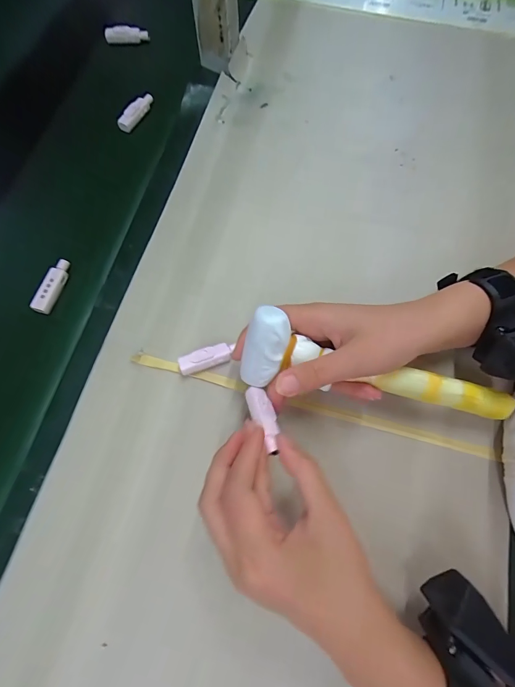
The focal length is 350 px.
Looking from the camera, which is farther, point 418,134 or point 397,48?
point 397,48

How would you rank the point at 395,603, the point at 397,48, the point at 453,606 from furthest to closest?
the point at 397,48
the point at 395,603
the point at 453,606

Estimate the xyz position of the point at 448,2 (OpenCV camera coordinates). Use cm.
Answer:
(27.2, -48.6, 49.8)

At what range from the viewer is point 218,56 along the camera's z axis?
0.416 meters

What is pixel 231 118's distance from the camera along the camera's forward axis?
0.422 meters

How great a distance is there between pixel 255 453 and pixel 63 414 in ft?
0.626

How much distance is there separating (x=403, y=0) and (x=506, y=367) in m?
0.562

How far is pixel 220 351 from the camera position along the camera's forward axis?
0.314 metres

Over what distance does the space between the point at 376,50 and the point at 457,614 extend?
0.596m

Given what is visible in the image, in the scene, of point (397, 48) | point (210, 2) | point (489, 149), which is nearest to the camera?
point (210, 2)

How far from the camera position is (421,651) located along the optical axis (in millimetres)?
207

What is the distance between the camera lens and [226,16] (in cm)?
38.3

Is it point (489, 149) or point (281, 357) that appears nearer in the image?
point (281, 357)

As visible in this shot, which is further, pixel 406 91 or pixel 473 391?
pixel 406 91

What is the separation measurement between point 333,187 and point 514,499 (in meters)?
0.347

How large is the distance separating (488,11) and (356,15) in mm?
183

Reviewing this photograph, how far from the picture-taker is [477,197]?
378 mm

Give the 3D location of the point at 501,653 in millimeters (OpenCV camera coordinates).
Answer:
(147, 187, 210)

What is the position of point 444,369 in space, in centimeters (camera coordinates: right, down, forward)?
(17.4, 2.4, 32.4)

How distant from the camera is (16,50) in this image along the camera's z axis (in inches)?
29.97

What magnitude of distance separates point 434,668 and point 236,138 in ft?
1.647

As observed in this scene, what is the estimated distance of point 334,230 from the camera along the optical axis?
0.405m

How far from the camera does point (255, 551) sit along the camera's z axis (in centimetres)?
18.5
